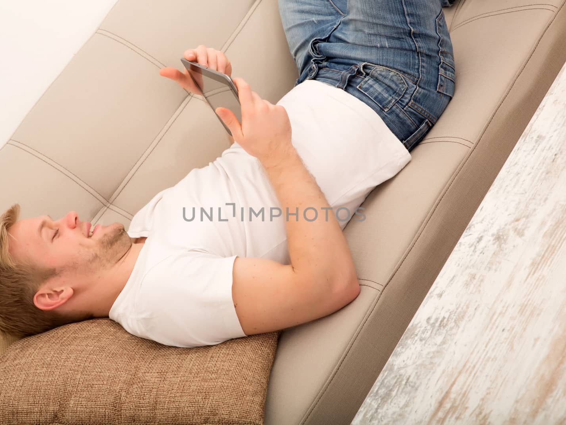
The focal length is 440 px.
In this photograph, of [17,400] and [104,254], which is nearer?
[17,400]

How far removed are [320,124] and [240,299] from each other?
0.48 m

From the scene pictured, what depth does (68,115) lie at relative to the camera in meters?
1.25

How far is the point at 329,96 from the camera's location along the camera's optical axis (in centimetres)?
115

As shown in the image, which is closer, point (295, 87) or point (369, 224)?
point (369, 224)

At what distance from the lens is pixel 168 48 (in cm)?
134

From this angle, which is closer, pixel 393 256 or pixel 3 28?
pixel 393 256

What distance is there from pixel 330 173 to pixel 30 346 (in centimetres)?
83

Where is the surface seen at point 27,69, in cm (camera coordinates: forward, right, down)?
(153, -91, -51)

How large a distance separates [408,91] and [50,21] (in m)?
1.31

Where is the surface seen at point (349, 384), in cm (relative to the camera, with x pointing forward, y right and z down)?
(87, 13, 34)

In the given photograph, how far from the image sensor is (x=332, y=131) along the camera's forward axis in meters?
1.09

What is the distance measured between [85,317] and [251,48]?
93 centimetres

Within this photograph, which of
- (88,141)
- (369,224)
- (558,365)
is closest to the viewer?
(558,365)

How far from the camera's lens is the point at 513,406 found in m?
0.57

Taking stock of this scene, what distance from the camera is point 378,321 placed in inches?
35.9

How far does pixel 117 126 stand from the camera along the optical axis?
1.28 meters

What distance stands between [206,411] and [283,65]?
1.05 meters

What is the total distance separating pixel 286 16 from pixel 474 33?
55 cm

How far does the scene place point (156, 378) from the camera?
0.90 meters

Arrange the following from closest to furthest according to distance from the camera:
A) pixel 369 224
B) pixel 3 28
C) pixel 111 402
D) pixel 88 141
pixel 111 402 → pixel 369 224 → pixel 88 141 → pixel 3 28

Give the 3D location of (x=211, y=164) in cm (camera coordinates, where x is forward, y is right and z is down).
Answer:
(118, -19, -13)

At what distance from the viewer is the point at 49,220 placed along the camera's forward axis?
1.13m
